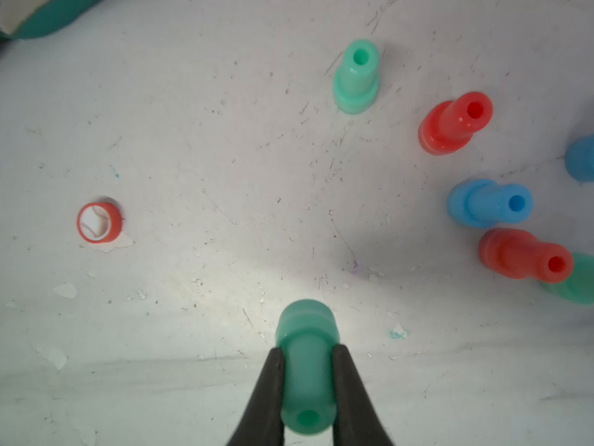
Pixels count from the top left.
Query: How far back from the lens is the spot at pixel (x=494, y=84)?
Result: Approximately 14.5cm
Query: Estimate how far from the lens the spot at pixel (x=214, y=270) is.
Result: Approximately 17.2cm
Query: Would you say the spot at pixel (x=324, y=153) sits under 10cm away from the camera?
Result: Nope
